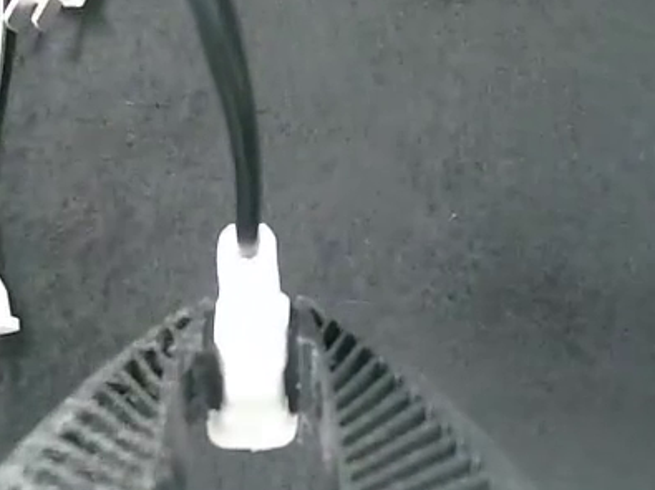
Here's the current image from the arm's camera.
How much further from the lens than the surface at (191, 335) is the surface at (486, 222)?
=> Just about 9.7 centimetres.
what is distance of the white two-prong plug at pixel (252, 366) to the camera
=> That's 12.3 centimetres.
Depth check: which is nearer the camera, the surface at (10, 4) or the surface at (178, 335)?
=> The surface at (178, 335), by the look of it.
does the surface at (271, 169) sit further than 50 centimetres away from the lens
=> nope
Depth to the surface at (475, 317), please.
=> Estimated at 21.1 centimetres.
